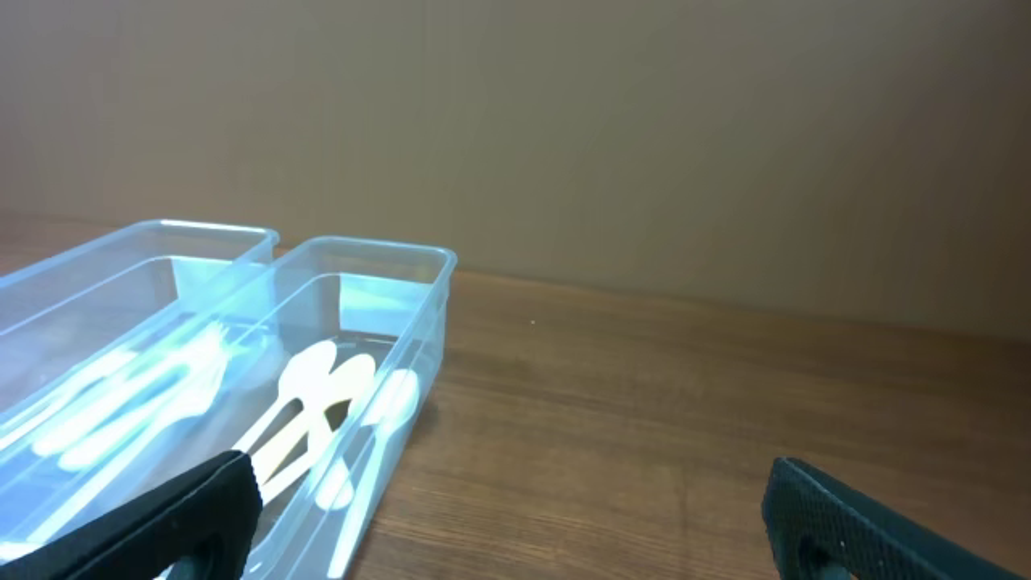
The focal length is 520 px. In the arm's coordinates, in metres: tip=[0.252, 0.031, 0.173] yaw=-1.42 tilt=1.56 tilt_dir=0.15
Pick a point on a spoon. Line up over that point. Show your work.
Spoon: at (310, 364)
Where the gripper would land: below the image
Gap right in the image: about -0.150 m
Gap up in the image: about 0.278 m
Image right, in the arm's axes = (cos(yaw), sin(yaw)) = (cos(-1.42), sin(-1.42)) = (0.150, -0.989)
Image up, in the arm's axes = (-sin(yaw), cos(yaw)) = (0.989, 0.150)
Move = gap right * image right + gap up * image up = -0.150 * (0.150, -0.989) + 0.278 * (0.989, 0.150) = (0.252, 0.190) m
Goal = tip + move = (0.252, 0.031) + (0.252, 0.190) = (0.504, 0.221) m
Length of the move = sqrt(0.252^2 + 0.190^2) = 0.316 m
Lined up before the move (within 0.02 m)? 0.316 >= 0.02, so no
